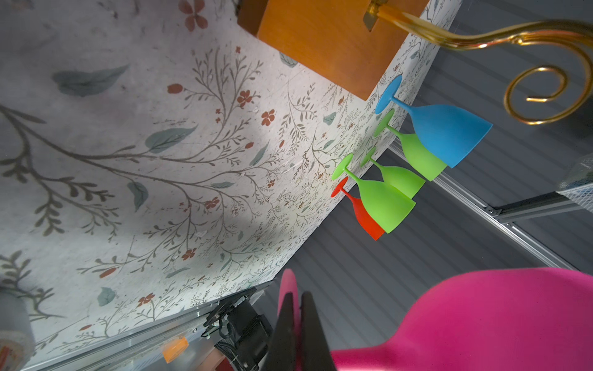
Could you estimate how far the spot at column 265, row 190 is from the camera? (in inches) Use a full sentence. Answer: The camera depth at the spot at column 265, row 190 is 10.9 inches.
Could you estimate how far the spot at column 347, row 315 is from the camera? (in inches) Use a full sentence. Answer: The camera depth at the spot at column 347, row 315 is 30.2 inches.
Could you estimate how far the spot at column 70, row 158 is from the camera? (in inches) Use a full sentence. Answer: The camera depth at the spot at column 70, row 158 is 3.9 inches.
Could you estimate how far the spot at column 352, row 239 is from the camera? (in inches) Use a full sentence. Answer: The camera depth at the spot at column 352, row 239 is 33.0 inches.
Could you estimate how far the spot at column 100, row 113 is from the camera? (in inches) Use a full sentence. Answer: The camera depth at the spot at column 100, row 113 is 3.8 inches.
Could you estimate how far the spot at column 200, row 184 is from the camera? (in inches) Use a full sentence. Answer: The camera depth at the spot at column 200, row 184 is 7.0 inches.
